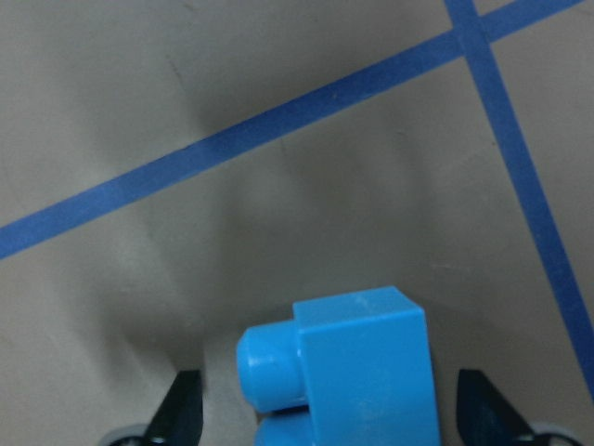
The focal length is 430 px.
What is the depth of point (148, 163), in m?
0.149
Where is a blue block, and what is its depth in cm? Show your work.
Position in the image: (349, 361)
Opposite edges: (242, 386), (430, 364)
Span in pixels = √((430 - 242)² + (386 - 364)²) = 189 px
True span ≈ 5.7 cm
Distance from the camera = focal length × true span / span in pixels = 430 × 5.7 / 189 = 13.0 cm
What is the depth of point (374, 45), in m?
0.151
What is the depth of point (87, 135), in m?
0.147
